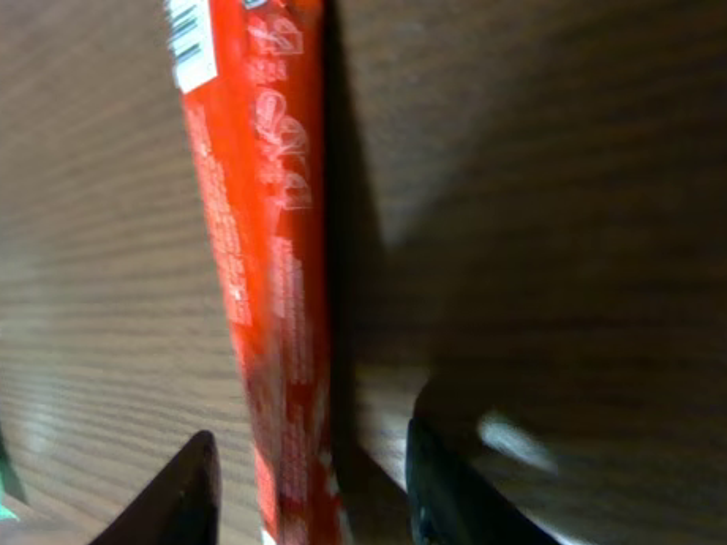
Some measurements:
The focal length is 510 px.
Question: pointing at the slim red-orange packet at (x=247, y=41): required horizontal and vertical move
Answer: left by 0.8 centimeters; up by 7.2 centimeters

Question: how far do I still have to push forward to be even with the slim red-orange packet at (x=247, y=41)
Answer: 1.2 centimeters

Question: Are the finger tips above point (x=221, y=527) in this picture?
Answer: yes

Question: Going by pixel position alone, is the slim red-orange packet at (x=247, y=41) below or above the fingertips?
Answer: above

